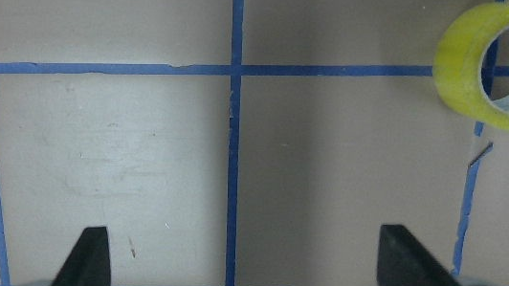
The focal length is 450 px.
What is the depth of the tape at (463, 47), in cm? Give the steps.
Actual size ≈ 9.7 cm
Edges: (470, 9), (470, 117)
Size in pixels = 117 - 9 = 108 px
Distance from the camera = focal length * actual size / size in pixels = 450 * 9.7 / 108 = 40.4 cm
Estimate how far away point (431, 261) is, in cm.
11.8
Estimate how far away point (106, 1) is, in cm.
40.3
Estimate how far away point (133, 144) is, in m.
0.44
